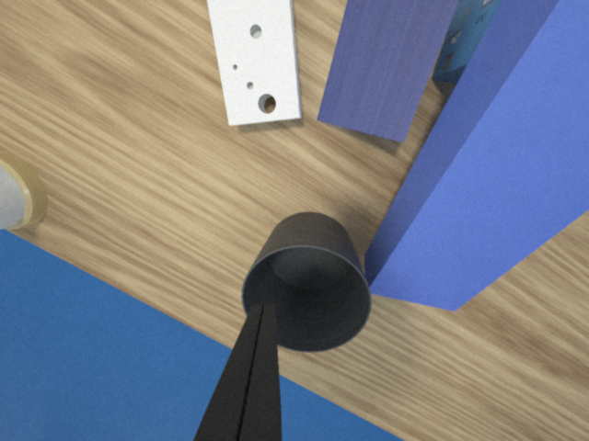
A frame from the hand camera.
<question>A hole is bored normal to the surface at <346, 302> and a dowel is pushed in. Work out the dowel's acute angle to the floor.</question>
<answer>about 3 degrees</answer>
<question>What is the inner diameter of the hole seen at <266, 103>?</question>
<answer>about 0.6 in</answer>
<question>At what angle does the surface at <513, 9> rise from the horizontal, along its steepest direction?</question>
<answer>about 90 degrees</answer>
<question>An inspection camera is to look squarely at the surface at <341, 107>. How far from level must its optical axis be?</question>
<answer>about 54 degrees</answer>
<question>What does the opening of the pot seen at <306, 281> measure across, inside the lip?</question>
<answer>about 4.1 in</answer>
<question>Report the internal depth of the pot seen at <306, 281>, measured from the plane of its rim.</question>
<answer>about 3.4 in</answer>
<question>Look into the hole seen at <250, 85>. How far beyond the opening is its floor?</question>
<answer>about 0.3 in</answer>
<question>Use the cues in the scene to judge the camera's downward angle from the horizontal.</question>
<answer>about 68 degrees</answer>
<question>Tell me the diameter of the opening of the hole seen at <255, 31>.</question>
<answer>about 0.4 in</answer>
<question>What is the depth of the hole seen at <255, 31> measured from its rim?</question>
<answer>about 0.4 in</answer>
